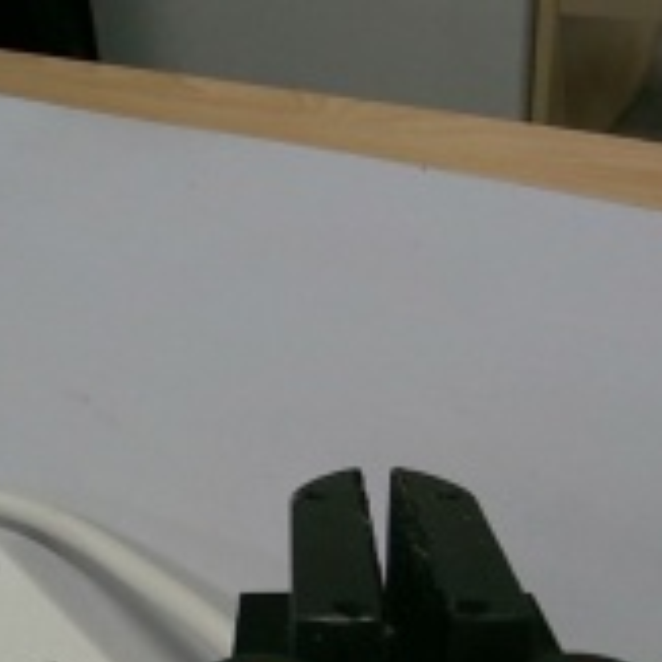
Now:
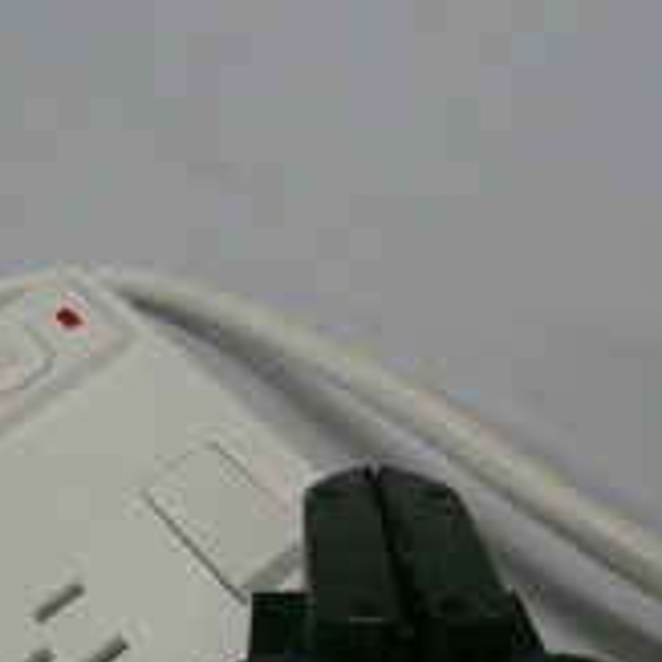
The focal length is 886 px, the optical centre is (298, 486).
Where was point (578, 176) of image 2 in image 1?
[370, 421]
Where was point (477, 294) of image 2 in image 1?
[284, 521]
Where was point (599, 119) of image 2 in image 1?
[389, 372]
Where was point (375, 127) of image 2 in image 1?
[213, 369]
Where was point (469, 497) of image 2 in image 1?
out of view
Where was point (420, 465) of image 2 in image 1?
out of view
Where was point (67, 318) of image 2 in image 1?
out of view
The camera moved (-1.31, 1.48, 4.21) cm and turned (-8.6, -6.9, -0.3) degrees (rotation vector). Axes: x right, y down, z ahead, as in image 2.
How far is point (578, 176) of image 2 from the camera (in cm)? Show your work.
In image 1: (370, 421)
Lens distortion: small
Without the rotation = (370, 421) rotated by (8.6, 6.9, 0.3) degrees = (483, 283)
Parallax in y = 283 − 176 = 107 px
Pixels from centre = 283 − 486 = -203 px
Depth = (focal length × move down − pixels from centre × move ahead) / parallax = (886 × 1.48 − (-203) × 4.21) / 107 = (1311.28 − (-854.63)) / 107 = 2165.91 / 107 = 20.2 cm
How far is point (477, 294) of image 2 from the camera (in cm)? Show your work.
In image 1: (284, 521)
Lens distortion: small
Without the rotation = (284, 521) rotated by (8.6, 6.9, 0.3) degrees = (392, 387)
Parallax in y = 387 − 294 = 93 px
Pixels from centre = 387 − 486 = -99 px
Depth = (focal length × move down − pixels from centre × move ahead) / parallax = (886 × 1.48 − (-99) × 4.21) / 93 = (1311.28 − (-416.79)) / 93 = 1728.07 / 93 = 18.6 cm
